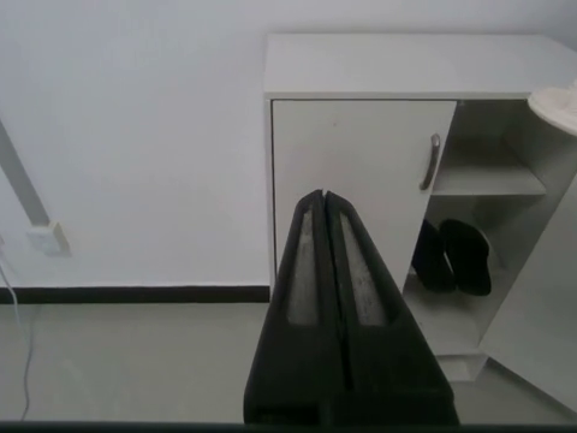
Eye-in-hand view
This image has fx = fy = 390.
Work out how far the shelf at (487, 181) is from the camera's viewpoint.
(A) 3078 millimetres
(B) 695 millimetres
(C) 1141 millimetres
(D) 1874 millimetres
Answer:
(B)
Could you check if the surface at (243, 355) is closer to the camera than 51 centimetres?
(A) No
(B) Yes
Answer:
(A)
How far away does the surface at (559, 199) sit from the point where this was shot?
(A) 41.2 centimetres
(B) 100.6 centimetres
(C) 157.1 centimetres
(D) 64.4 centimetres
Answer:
(D)
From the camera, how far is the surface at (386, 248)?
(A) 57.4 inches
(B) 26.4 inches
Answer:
(B)
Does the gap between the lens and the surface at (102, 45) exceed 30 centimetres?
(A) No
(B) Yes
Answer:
(B)
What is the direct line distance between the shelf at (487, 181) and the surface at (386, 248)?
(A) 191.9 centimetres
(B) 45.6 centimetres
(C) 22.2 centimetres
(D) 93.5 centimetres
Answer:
(C)
